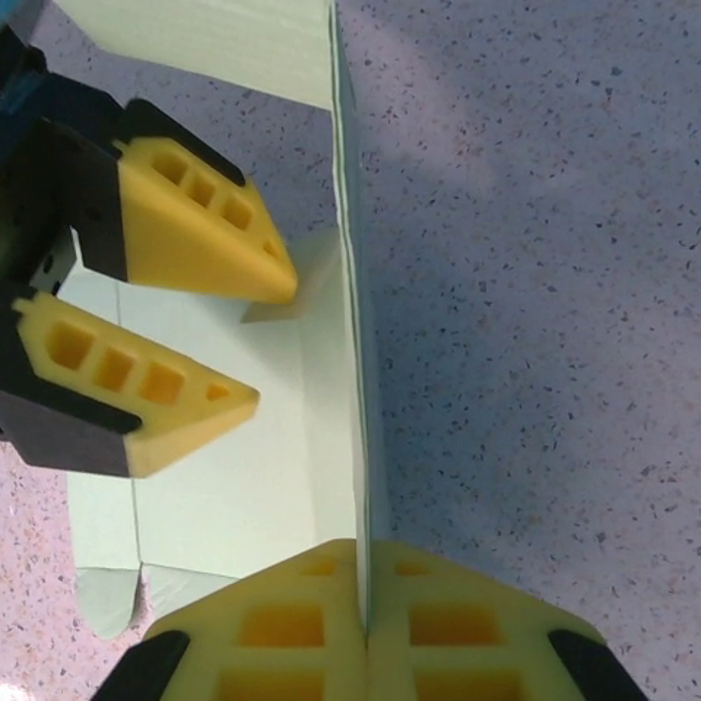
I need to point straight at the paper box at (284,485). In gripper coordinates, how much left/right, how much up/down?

left 3.5 cm / down 9.3 cm

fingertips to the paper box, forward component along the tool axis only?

13.6 cm

